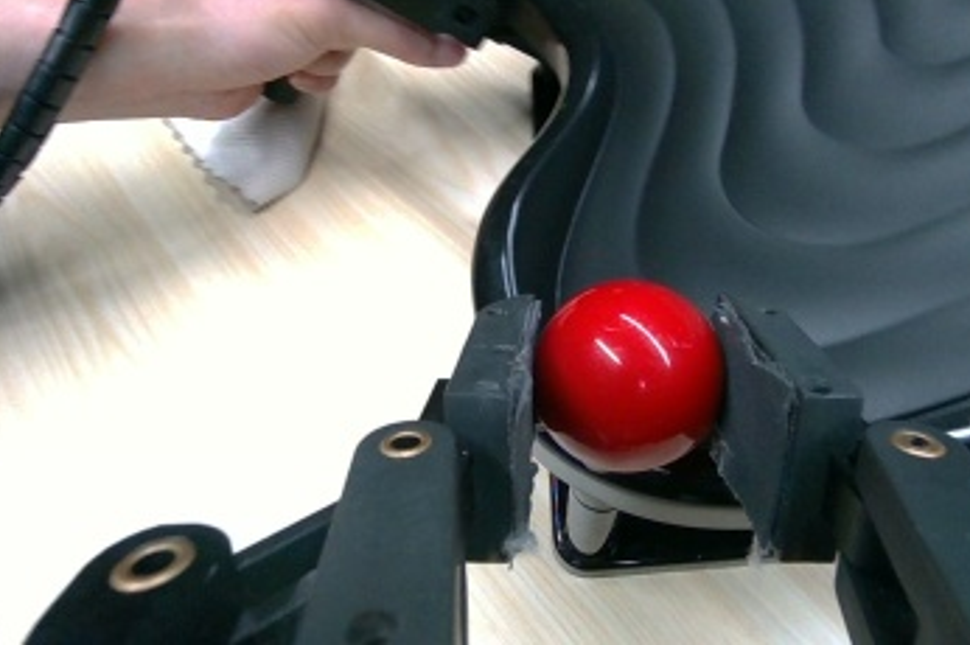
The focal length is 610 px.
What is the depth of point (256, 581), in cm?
6.3
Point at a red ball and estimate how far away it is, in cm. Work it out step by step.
Location: (629, 357)
Opposite edges: (629, 281), (629, 469)
Size in the image = 469 - 281 = 188 px
Real size: about 3.0 cm
Depth = focal length * real size / size in the image = 610 * 3.0 / 188 = 9.7 cm
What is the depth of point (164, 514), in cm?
22.0
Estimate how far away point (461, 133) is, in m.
0.331
